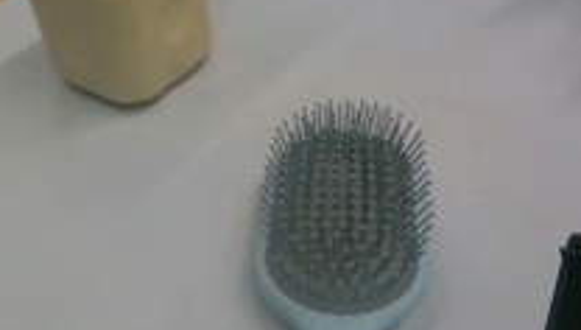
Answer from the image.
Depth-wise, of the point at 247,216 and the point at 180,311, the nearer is the point at 180,311.
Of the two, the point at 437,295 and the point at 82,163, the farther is the point at 82,163.
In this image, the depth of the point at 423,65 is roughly 38.6 cm.
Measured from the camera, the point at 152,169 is 32.5 cm away.
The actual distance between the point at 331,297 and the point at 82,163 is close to 17.0 cm.
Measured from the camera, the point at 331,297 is 23.6 cm away.
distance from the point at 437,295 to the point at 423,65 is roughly 16.5 cm
